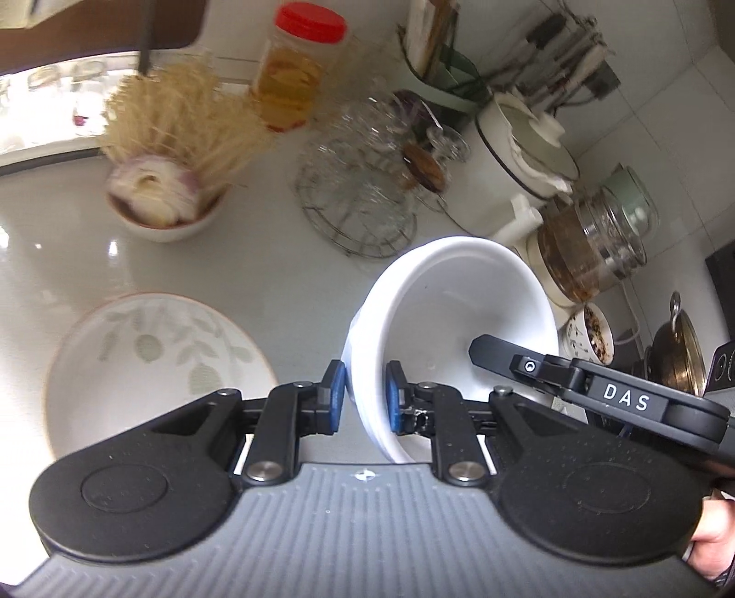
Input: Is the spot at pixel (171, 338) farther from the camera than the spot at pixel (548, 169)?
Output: No.
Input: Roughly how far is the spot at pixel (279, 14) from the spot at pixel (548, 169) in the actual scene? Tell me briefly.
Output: Just about 0.392 metres.
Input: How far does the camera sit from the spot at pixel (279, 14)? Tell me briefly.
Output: Roughly 0.301 metres.
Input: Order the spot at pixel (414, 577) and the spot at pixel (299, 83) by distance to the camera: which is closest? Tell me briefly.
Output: Looks like the spot at pixel (414, 577).
